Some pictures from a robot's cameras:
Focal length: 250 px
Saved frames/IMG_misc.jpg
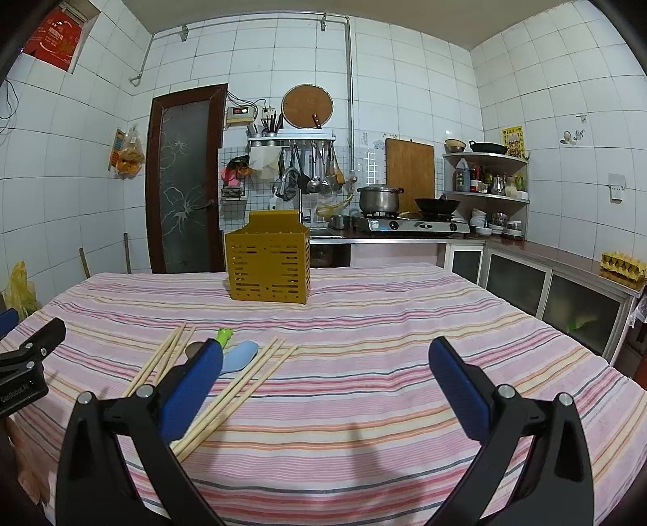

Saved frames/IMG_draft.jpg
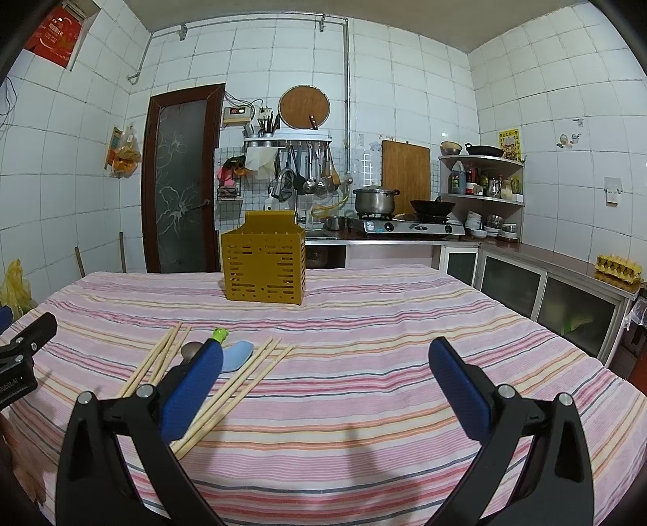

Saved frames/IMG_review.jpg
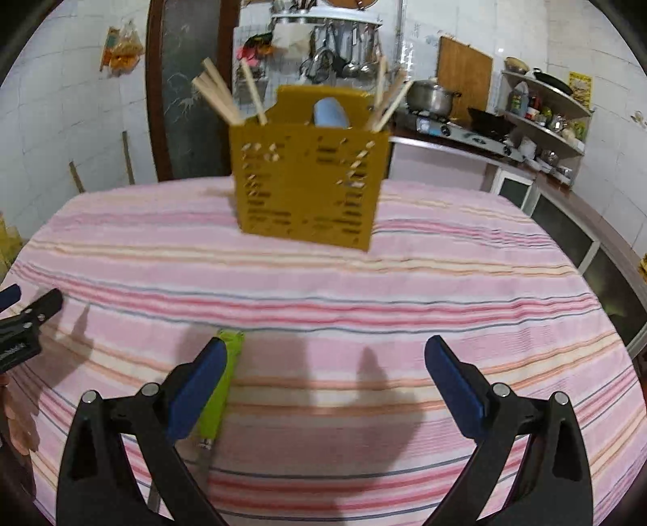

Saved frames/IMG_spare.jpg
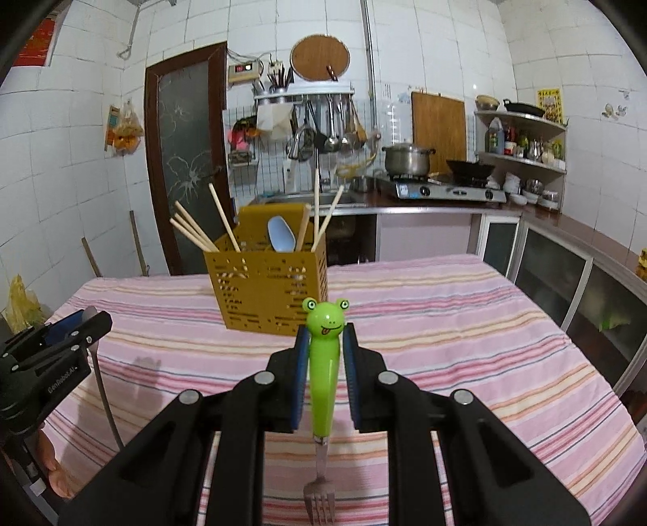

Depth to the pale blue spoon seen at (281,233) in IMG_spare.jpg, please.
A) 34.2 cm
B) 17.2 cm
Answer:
A) 34.2 cm
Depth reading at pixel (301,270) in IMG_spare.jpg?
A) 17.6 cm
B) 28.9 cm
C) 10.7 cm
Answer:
B) 28.9 cm
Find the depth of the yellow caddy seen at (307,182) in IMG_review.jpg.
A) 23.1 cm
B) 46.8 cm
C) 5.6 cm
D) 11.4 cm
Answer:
A) 23.1 cm
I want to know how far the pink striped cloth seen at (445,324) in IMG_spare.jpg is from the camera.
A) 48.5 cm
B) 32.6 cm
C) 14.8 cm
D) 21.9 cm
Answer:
B) 32.6 cm
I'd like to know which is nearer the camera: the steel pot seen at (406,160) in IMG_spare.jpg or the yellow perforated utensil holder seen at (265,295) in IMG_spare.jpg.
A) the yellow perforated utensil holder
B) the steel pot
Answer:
A) the yellow perforated utensil holder
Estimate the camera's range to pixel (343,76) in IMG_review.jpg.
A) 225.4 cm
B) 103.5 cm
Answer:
B) 103.5 cm
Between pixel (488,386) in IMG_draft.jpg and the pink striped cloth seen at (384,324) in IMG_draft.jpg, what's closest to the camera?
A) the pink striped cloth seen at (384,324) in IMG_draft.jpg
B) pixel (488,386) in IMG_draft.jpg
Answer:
B) pixel (488,386) in IMG_draft.jpg
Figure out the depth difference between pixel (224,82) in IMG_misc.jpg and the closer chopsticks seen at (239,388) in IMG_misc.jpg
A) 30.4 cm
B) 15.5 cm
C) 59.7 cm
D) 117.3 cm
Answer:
D) 117.3 cm
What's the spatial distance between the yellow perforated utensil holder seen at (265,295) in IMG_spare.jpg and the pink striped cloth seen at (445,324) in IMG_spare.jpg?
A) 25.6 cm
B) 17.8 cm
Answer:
A) 25.6 cm
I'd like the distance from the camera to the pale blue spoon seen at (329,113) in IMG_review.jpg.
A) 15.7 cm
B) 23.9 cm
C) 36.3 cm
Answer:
B) 23.9 cm
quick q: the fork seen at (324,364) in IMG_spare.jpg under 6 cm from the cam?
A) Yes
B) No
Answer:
B) No
